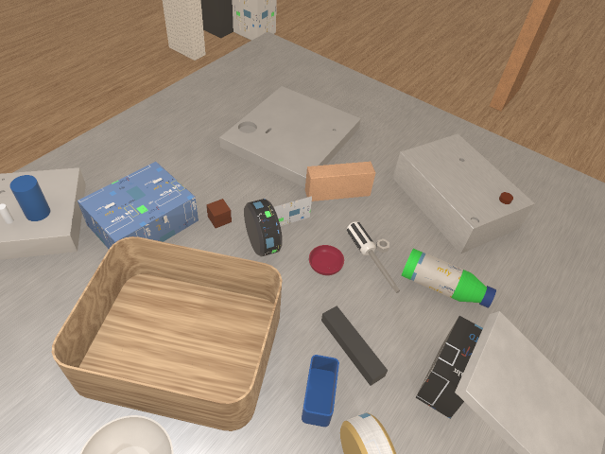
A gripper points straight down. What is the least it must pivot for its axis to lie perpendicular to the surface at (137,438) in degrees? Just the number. 38
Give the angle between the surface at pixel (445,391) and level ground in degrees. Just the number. 90
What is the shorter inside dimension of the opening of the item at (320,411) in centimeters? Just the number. 3.2
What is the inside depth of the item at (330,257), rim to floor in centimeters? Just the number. 1.1
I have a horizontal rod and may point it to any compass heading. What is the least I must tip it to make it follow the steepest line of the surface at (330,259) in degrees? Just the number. 1
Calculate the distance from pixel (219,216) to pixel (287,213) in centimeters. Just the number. 10.9
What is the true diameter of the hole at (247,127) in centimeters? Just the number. 3.6
